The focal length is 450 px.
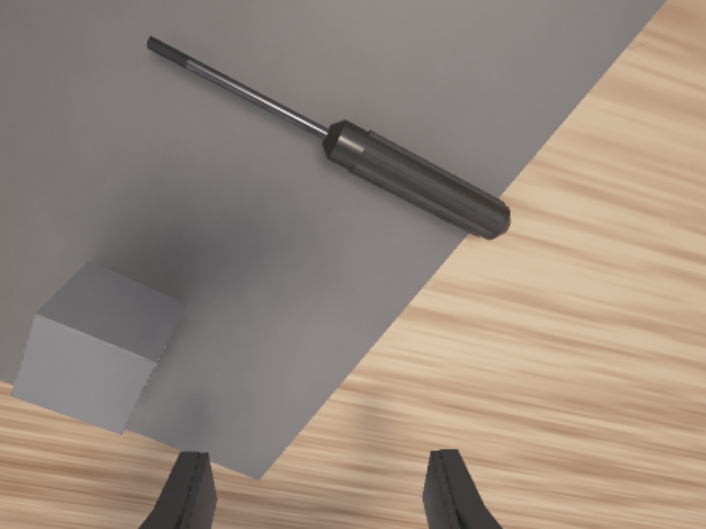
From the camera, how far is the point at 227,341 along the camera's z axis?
16.0 centimetres

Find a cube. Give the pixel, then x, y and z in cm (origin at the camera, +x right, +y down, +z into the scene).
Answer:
(96, 348), at (-7.1, 2.3, 11.8)

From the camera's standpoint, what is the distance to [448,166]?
13.8 centimetres

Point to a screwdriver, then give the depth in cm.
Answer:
[376, 160], 12.3 cm

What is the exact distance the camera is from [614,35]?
0.126 metres

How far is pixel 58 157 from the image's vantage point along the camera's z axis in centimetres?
12.8

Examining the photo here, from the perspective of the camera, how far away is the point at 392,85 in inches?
4.99

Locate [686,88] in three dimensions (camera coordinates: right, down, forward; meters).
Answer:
(0.091, -0.047, 0.134)

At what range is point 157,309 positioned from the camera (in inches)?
5.53

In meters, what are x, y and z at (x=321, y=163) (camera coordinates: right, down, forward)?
(-0.010, -0.029, 0.134)

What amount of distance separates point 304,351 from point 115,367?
6.5cm

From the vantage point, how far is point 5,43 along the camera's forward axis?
0.379 feet

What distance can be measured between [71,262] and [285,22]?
0.099 metres

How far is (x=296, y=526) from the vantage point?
212mm

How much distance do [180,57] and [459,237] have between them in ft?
0.308
